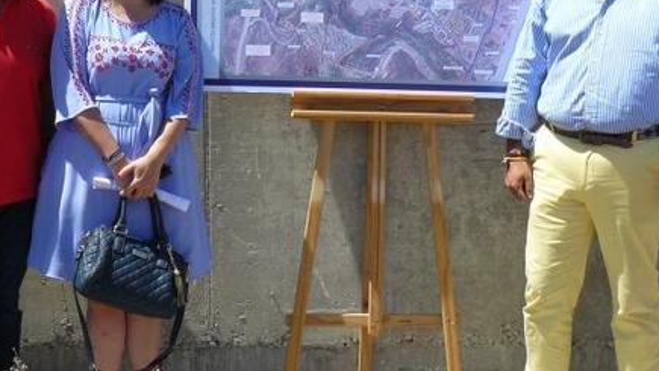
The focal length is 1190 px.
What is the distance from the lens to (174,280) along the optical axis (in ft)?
14.2

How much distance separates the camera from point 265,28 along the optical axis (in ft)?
15.8

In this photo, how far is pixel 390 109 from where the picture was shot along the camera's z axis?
4.76 m

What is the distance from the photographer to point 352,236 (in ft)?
16.6

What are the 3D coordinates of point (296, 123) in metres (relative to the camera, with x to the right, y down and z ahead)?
(-0.14, -0.26, 5.00)

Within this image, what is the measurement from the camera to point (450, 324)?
4.89 meters

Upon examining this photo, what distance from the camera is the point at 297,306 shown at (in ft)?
15.8

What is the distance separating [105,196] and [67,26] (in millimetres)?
645

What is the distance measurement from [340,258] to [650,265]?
4.13ft

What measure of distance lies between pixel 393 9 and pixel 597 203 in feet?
3.71

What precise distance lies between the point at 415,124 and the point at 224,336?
3.96ft

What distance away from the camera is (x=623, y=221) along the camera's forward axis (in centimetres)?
453

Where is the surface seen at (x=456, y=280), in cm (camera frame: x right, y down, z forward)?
(54, 41, 514)

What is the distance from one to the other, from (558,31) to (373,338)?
4.79 ft

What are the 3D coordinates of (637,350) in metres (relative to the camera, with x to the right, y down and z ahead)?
(1.16, 0.63, 4.64)

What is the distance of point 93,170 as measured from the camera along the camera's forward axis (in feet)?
14.3

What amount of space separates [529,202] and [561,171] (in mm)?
437

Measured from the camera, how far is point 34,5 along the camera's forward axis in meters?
4.48
